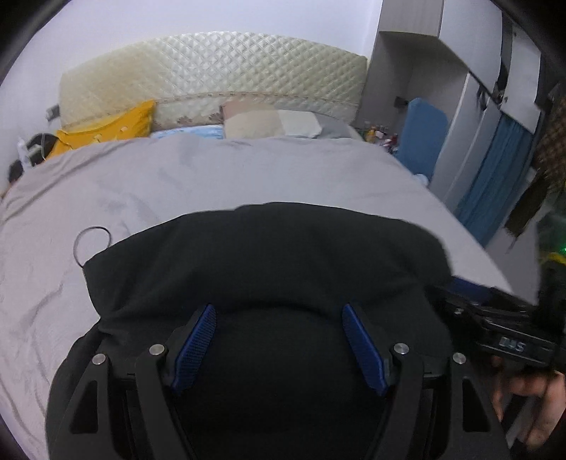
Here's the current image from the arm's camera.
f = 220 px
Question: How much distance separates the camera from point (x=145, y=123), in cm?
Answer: The camera sees point (x=145, y=123) at a depth of 68.7 centimetres.

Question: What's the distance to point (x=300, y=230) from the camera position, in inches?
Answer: Looking through the camera, point (x=300, y=230) is about 5.1 inches away.

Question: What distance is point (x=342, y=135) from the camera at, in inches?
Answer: From where the picture was taken, point (x=342, y=135) is about 32.3 inches away.

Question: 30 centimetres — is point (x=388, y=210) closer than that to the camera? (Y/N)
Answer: N

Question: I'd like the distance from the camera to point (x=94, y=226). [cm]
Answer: In this image, the depth of point (x=94, y=226) is roughly 32.4 centimetres.

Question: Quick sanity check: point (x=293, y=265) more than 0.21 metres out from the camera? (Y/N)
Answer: N

